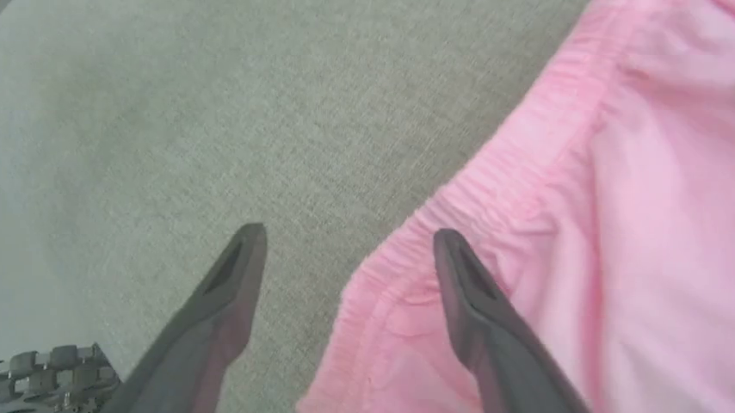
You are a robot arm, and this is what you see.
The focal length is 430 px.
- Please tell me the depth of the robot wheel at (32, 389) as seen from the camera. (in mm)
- Roughly 373 mm
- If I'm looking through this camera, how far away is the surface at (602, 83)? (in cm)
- Roughly 14.9 cm
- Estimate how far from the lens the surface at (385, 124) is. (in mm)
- Roughly 161 mm
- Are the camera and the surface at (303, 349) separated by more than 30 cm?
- No
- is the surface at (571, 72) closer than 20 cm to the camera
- Yes
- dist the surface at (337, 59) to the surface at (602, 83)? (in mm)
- Roughly 100 mm
